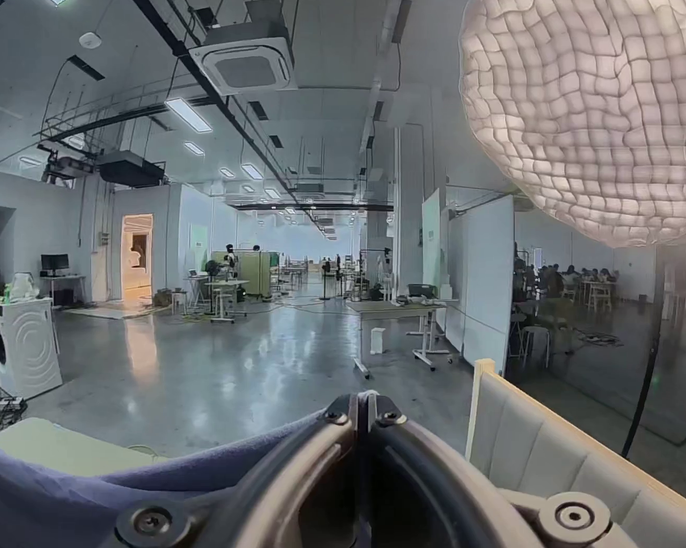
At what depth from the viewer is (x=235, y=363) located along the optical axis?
10.773 feet

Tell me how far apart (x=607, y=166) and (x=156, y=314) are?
685.1 centimetres

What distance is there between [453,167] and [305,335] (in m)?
4.688

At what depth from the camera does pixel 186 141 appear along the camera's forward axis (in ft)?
20.951

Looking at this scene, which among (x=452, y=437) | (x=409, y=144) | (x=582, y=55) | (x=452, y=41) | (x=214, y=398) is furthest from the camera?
(x=409, y=144)

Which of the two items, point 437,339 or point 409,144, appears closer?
point 437,339

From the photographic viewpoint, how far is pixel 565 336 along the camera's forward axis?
3531mm

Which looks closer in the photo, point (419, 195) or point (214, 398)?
point (214, 398)

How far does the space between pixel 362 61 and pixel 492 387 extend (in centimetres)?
603.6

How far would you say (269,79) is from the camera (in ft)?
9.536

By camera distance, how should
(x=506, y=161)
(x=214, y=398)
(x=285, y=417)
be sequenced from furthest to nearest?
(x=214, y=398)
(x=285, y=417)
(x=506, y=161)

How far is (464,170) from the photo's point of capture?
237.83 inches

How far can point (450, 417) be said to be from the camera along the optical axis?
6.596ft

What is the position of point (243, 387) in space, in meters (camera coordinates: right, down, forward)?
(-0.965, 1.086, 2.642)

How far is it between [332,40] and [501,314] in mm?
5183

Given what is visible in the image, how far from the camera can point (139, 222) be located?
628.8 cm

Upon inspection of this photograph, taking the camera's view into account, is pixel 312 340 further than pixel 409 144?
No

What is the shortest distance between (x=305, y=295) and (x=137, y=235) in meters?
4.544

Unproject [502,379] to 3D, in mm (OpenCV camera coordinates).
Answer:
(485, 325, 792)

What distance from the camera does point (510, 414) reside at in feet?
2.156

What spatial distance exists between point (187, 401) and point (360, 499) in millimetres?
2760

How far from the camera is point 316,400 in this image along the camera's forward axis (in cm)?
245.2

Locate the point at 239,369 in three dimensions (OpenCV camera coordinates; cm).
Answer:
(-115.7, 105.6, 308.1)
